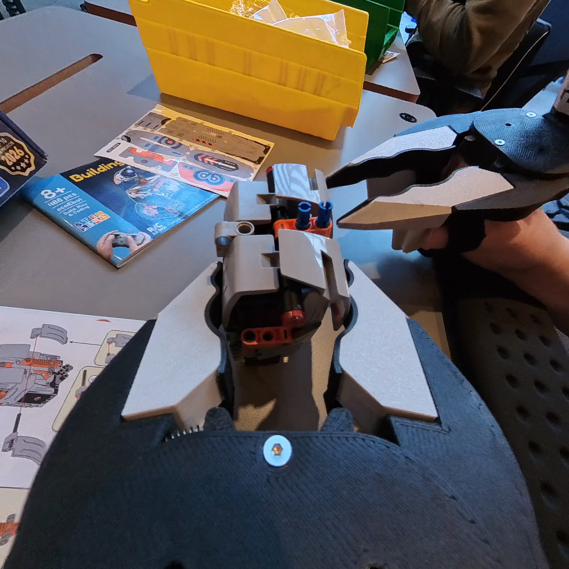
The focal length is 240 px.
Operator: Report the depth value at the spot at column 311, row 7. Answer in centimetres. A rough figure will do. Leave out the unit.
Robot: 38
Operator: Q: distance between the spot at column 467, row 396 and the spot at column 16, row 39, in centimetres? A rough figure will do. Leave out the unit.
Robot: 66
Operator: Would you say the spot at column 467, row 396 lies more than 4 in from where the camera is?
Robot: No.
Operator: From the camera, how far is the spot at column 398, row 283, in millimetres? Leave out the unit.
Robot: 238
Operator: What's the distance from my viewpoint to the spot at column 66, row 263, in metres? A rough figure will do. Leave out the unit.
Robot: 0.19
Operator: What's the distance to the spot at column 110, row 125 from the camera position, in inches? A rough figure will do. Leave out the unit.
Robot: 11
